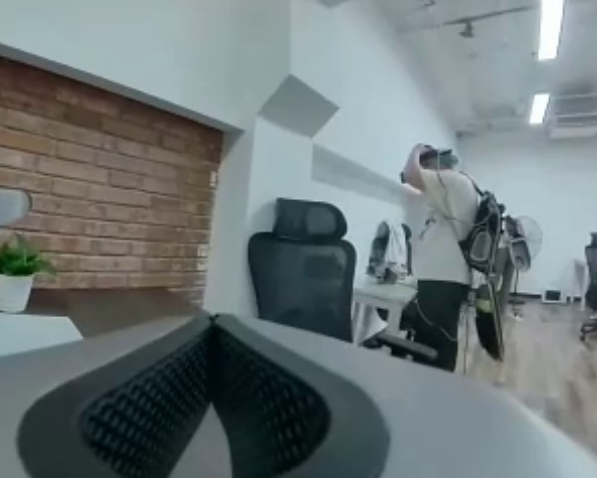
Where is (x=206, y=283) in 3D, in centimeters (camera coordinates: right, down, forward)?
(-36.2, 18.9, 121.7)

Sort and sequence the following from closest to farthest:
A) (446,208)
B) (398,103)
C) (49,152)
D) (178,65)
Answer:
(49,152)
(178,65)
(446,208)
(398,103)

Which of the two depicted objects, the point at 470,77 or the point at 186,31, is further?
the point at 470,77

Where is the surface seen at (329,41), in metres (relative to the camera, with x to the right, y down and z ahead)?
(0.182, -0.878, 1.223)

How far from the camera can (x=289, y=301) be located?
1150 mm

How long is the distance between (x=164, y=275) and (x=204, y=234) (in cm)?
23.2

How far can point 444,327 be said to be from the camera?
1571 millimetres

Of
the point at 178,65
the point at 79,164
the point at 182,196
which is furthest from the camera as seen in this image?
the point at 182,196

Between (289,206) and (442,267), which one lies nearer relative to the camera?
(289,206)

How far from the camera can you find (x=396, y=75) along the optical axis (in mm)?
2508

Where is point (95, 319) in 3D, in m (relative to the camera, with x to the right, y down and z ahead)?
(-0.482, 0.224, 0.656)

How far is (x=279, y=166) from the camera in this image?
48.85 inches

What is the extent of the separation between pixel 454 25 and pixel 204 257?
293.9 centimetres

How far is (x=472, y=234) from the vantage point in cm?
150.3

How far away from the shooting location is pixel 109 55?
2.113ft

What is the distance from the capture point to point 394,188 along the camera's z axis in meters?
2.579

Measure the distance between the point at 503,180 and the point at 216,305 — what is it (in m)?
4.666

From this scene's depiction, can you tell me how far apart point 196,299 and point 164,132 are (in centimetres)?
67.7

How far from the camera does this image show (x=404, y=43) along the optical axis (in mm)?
2692

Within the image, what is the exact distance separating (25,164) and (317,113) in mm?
1139

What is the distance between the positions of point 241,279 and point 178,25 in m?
0.944

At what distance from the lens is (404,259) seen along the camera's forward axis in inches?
103.36

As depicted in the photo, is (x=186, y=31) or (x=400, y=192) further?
(x=400, y=192)
